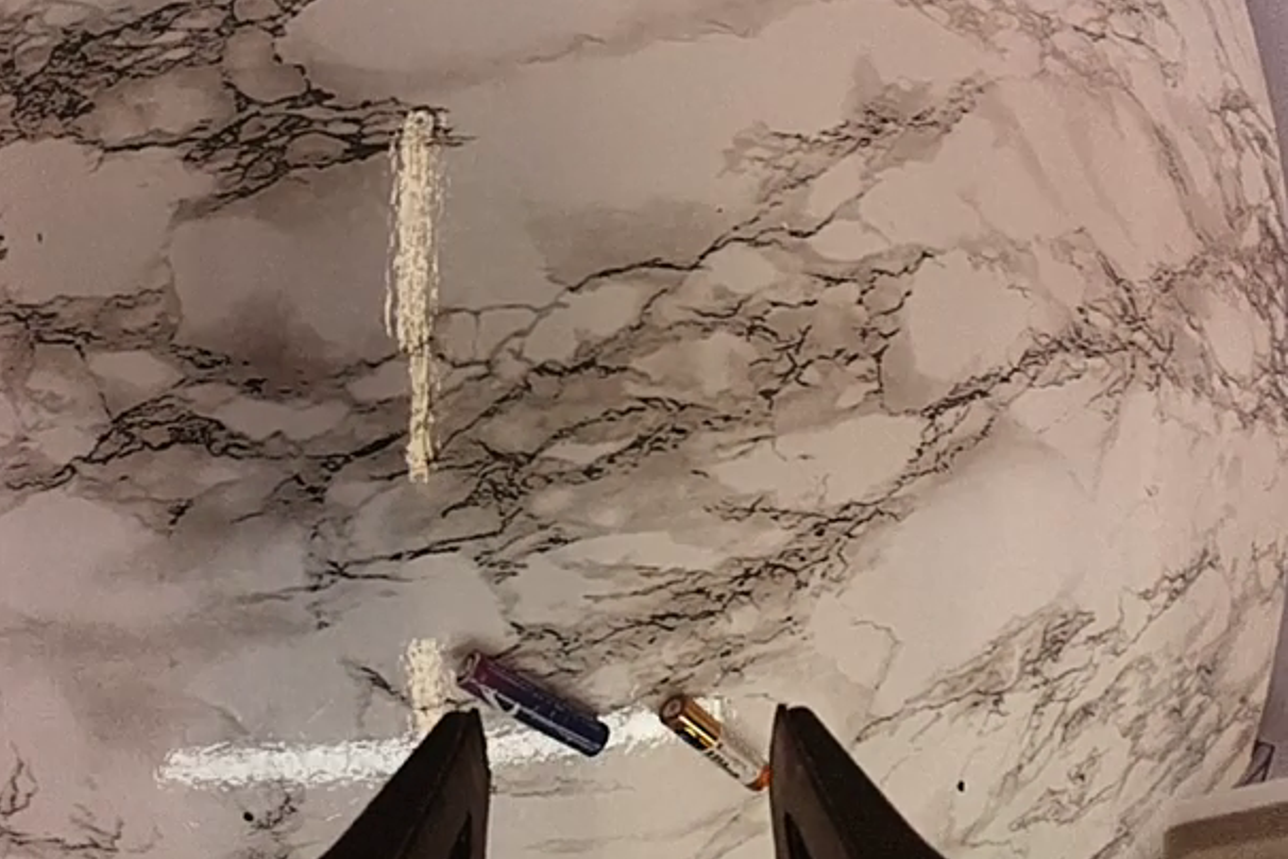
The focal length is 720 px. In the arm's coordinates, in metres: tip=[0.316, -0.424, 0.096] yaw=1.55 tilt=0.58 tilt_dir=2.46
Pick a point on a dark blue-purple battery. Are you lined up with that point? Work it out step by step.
Dark blue-purple battery: pixel (483, 677)
Spot straight below the gripper: (505, 597)
Offset right in the picture ≈ -0.008 m
Offset up in the picture ≈ -0.018 m
Picture right, in the arm's axes = (cos(yaw), sin(yaw)) = (cos(1.55), sin(1.55)) = (0.021, 1.000)
Picture up, in the arm's axes = (-sin(yaw), cos(yaw)) = (-1.000, 0.021)
Move = offset right × picture right + offset up × picture up = -0.008 × (0.021, 1.000) + (-0.018) × (-1.000, 0.021) = (0.018, -0.008) m
Target = tip + move = (0.316, -0.424) + (0.018, -0.008) = (0.334, -0.432) m
Length of the move = √(0.018² + (-0.008)²) = 0.01970 m
Lined up (within 0.02 m)? 0.01970 < 0.02, so yes
